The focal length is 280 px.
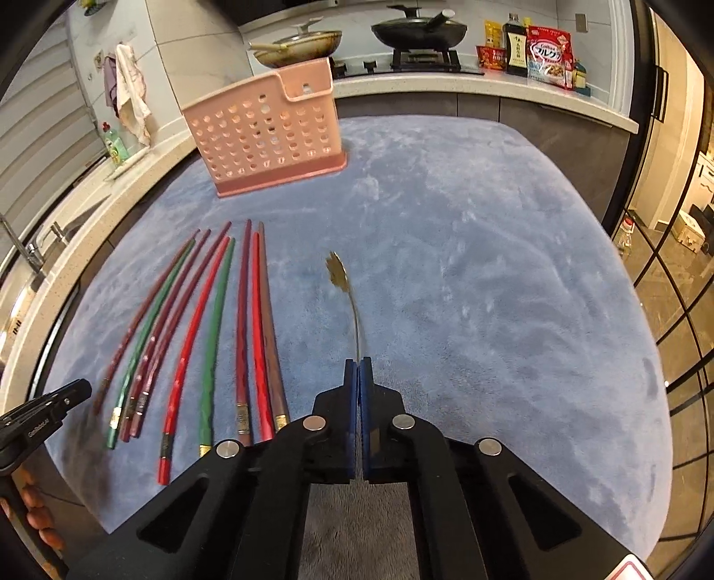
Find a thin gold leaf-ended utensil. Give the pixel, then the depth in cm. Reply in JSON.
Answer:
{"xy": [341, 278], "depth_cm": 20.7}

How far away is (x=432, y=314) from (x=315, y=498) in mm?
134

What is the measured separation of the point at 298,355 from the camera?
0.175m

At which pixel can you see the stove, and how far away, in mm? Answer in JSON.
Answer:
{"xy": [425, 68], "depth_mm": 594}

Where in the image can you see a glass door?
(670, 312)

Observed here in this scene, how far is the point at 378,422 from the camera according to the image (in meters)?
0.083

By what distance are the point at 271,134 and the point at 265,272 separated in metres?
0.176

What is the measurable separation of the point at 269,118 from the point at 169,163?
42.3 centimetres

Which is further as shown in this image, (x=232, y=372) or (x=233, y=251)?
(x=233, y=251)

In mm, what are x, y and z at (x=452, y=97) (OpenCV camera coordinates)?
(243, -525, 545)

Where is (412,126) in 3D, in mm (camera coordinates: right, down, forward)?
(91, -296, 401)

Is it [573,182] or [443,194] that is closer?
[443,194]

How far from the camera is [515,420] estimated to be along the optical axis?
5.03 inches

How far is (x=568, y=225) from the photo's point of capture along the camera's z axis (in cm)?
21.2

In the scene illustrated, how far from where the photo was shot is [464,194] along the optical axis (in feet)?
0.838

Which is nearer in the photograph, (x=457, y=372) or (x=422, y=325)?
(x=457, y=372)

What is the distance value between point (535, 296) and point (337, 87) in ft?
2.251

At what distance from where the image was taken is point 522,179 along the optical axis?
0.874ft

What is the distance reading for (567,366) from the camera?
0.138 m

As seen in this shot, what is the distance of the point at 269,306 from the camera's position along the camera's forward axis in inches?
7.88
